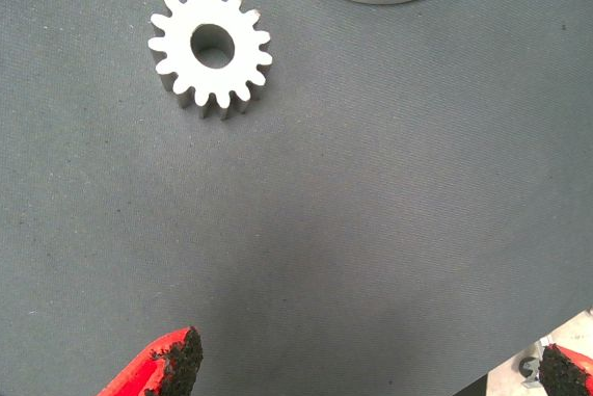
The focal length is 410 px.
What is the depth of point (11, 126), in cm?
14.3
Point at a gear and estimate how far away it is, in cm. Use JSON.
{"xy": [197, 25], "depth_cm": 13.6}
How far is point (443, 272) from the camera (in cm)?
20.4
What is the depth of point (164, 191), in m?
0.161
